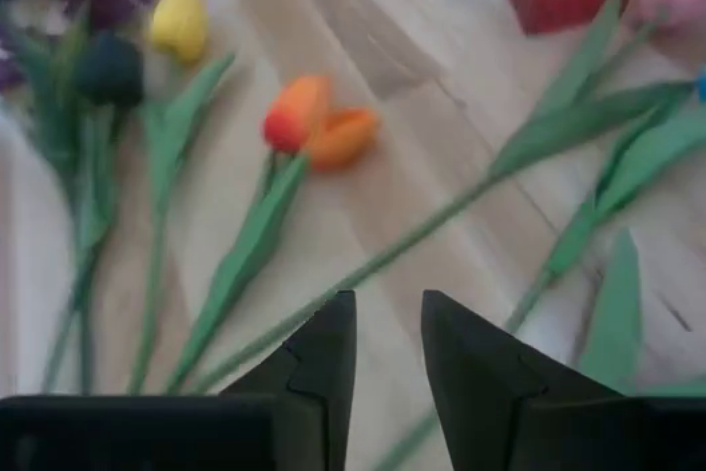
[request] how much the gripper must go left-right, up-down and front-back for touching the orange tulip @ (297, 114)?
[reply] 3.4 cm to the left, 3.6 cm up and 11.4 cm forward
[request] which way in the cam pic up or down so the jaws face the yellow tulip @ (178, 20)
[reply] Up
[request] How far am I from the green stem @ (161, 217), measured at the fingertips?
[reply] 16.5 cm
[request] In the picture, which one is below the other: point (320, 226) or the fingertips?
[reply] The fingertips
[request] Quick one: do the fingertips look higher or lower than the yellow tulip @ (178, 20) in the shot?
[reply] Lower
